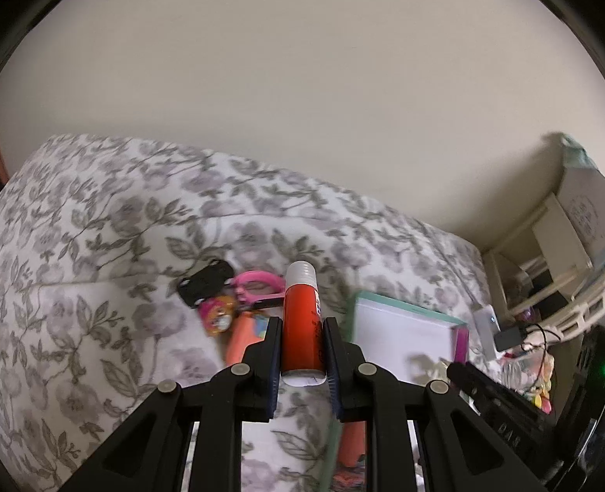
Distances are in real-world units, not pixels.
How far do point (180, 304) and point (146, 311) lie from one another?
0.04m

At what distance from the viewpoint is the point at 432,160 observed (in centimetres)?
39.8

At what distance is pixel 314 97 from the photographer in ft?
1.13

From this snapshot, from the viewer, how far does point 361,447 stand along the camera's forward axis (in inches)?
7.50

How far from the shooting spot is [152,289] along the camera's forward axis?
240mm

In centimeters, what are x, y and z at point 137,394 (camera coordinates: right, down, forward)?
(-18.0, 15.7, 17.5)

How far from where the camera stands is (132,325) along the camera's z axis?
8.53 inches

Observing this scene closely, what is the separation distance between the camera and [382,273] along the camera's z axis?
367 mm

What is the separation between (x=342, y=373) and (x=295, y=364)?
0.02m

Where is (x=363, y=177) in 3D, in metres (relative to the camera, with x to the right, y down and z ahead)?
(0.120, -0.137, 0.449)

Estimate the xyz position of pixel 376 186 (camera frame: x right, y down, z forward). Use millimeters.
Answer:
(149, -122, 460)

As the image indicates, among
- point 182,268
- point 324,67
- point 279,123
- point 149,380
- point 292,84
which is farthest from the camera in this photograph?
point 279,123

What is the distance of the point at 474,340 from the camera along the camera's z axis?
350 mm

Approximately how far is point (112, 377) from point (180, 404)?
0.749 feet

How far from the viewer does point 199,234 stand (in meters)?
0.31

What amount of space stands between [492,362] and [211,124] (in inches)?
29.00

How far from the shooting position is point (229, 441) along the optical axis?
44mm

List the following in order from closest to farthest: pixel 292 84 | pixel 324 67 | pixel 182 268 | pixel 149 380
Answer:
pixel 149 380, pixel 182 268, pixel 324 67, pixel 292 84

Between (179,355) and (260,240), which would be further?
(260,240)

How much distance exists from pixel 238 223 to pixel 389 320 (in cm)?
25.8

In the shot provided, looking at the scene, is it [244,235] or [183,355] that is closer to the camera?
[183,355]

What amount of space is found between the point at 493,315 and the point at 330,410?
0.40 m
